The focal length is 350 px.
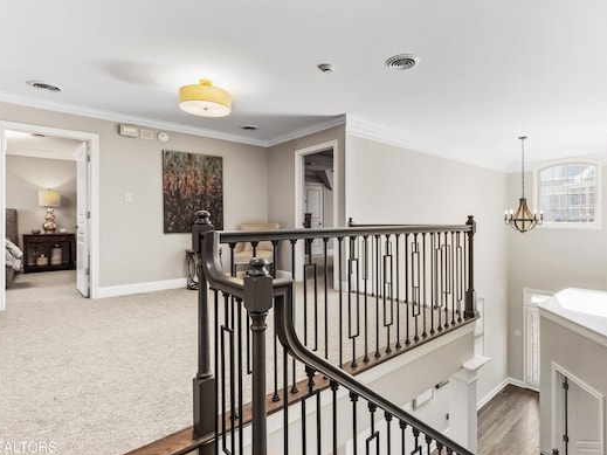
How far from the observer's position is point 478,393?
6979 millimetres

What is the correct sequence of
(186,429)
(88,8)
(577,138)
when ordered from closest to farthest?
1. (186,429)
2. (88,8)
3. (577,138)

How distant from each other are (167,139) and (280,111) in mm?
1707

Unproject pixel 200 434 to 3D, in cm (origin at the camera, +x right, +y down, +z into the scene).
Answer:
(-45, 91, 160)

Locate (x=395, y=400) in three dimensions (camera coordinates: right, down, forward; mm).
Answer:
(699, 1296, 2619)

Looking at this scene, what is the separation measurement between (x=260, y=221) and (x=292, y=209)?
692mm

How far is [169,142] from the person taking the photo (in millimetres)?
4948

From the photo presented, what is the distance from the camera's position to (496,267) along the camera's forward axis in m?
7.50

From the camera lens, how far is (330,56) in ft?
9.35

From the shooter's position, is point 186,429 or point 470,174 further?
point 470,174

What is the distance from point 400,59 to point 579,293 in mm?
5201

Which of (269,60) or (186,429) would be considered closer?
(186,429)

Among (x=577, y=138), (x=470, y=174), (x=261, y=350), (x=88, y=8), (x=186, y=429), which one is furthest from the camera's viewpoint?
(x=470, y=174)

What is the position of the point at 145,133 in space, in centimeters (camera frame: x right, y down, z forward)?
(-207, -124, 475)

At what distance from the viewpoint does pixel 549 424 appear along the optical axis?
443cm

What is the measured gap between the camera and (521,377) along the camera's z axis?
25.4 ft

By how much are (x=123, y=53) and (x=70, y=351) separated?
2311 mm

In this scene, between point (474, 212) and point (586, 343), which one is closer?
point (586, 343)

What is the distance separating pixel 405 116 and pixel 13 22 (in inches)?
150

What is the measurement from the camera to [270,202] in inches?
231

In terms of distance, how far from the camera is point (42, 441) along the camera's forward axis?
1.64 metres

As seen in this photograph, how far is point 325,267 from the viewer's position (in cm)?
217

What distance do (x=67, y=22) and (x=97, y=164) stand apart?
227 centimetres
